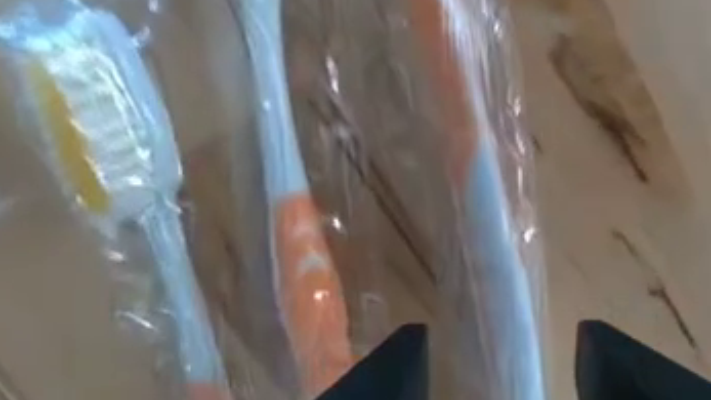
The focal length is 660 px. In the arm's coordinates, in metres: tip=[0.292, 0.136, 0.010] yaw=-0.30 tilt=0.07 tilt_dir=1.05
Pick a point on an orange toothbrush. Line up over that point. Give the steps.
Orange toothbrush: pixel (468, 232)
Going straight down, the gripper lands at: (506, 310)
Offset right in the picture ~ -0.007 m
Offset up in the picture ~ 0.015 m
Picture right, in the arm's axes = (cos(yaw), sin(yaw)) = (cos(-0.30), sin(-0.30)) = (0.955, -0.296)
Picture up, in the arm's axes = (-sin(yaw), cos(yaw)) = (0.296, 0.955)
Move = offset right * picture right + offset up * picture up = -0.007 * (0.955, -0.296) + 0.015 * (0.296, 0.955) = (-0.002, 0.016) m
Goal = tip + move = (0.292, 0.136) + (-0.002, 0.016) = (0.290, 0.152) m
Length of the move = sqrt((-0.002)**2 + 0.016**2) = 0.016 m
Lined up before the move (within 0.02 m)? 0.016 < 0.02, so yes
